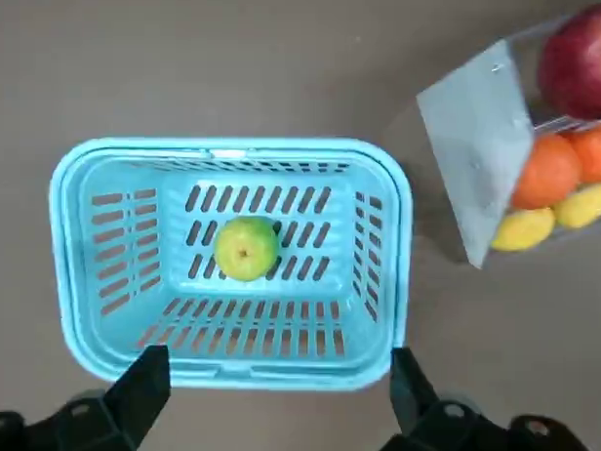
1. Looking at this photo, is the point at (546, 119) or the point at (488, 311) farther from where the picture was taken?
point at (488, 311)
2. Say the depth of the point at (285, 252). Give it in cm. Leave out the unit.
52
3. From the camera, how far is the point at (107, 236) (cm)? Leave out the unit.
40
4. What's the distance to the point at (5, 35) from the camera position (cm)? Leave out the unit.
49
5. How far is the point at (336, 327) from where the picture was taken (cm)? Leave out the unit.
44
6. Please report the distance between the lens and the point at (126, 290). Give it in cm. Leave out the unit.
43
